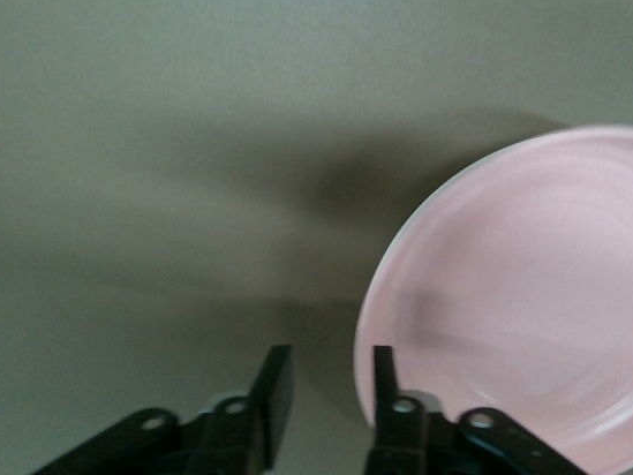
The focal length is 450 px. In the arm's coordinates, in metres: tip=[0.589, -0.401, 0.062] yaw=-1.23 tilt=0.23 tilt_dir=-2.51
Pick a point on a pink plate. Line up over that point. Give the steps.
Pink plate: at (563, 292)
Where the gripper would land: (329, 284)
Offset right in the image ≈ 0.117 m
Offset up in the image ≈ -0.004 m
Image right, in the arm's axes = (cos(yaw), sin(yaw)) = (cos(-1.23), sin(-1.23)) = (0.334, -0.942)
Image up, in the arm's axes = (-sin(yaw), cos(yaw)) = (0.942, 0.334)
Move = offset right · image right + offset up · image up = 0.117 · (0.334, -0.942) + (-0.004) · (0.942, 0.334) = (0.035, -0.112) m
Goal = tip + move = (0.589, -0.401) + (0.035, -0.112) = (0.624, -0.513) m
Length of the move = √(0.035² + (-0.112)²) = 0.117 m
Lined up before the move (within 0.02 m)? 0.117 ≥ 0.02, so no
